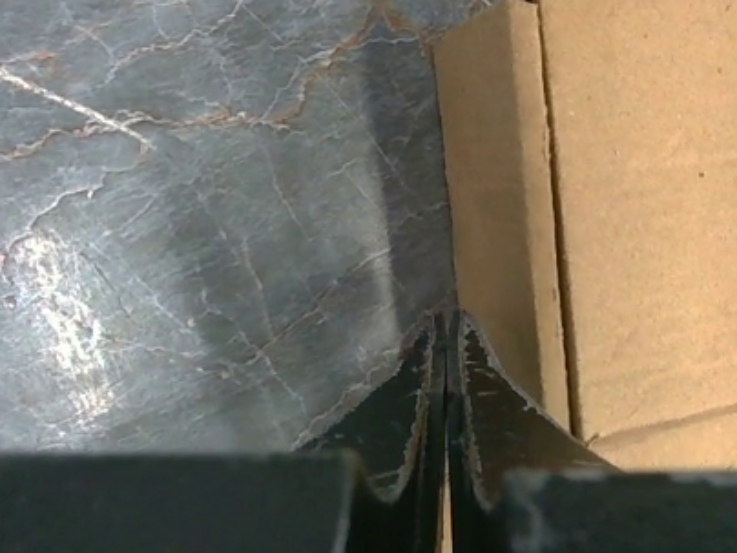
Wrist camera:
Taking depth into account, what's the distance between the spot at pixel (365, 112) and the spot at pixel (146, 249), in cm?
6.0 cm
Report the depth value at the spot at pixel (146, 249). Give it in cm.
16.8 cm
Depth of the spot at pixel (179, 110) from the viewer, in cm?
16.5 cm
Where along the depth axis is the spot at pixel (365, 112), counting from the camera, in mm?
174 mm
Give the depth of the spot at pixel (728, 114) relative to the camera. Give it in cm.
13.8 cm
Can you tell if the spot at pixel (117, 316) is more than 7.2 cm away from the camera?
yes
